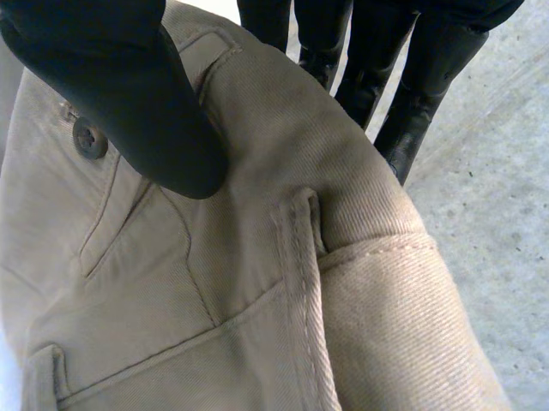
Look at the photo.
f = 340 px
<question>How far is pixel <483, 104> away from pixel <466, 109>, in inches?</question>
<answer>~1.1 inches</answer>
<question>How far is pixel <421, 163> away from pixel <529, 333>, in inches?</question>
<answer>~13.1 inches</answer>
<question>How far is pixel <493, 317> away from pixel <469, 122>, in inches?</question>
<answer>~13.6 inches</answer>
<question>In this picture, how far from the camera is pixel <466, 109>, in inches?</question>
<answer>~24.7 inches</answer>
